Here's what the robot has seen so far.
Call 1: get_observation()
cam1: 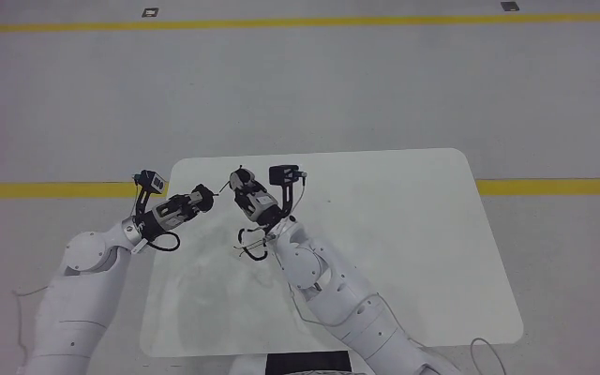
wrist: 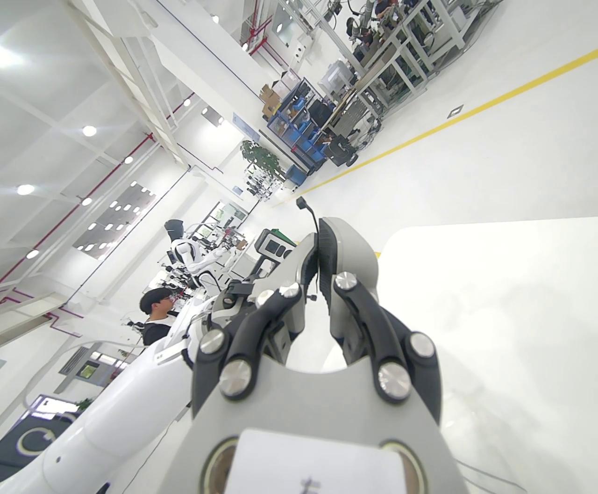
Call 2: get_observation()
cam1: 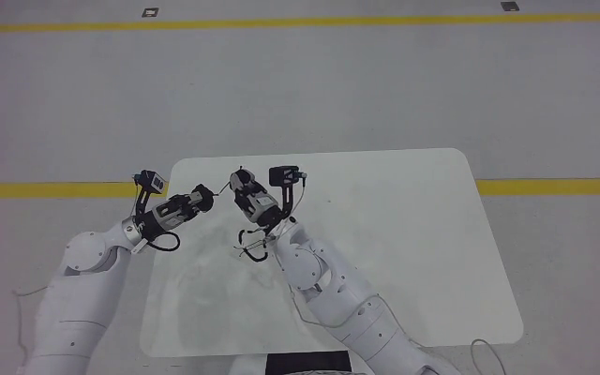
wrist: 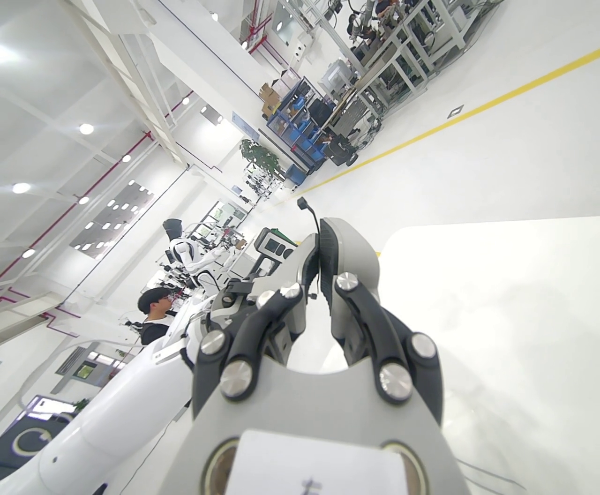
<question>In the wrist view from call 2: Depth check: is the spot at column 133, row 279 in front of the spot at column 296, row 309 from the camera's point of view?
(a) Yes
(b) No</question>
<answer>(b)</answer>
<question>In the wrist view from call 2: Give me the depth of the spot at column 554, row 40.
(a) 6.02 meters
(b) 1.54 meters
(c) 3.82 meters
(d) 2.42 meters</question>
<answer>(b)</answer>
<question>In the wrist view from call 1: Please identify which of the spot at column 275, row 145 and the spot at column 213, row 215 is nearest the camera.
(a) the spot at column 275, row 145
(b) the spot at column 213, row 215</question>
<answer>(a)</answer>
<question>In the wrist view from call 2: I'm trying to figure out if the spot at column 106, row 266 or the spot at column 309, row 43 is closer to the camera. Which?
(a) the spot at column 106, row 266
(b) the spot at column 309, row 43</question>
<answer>(b)</answer>
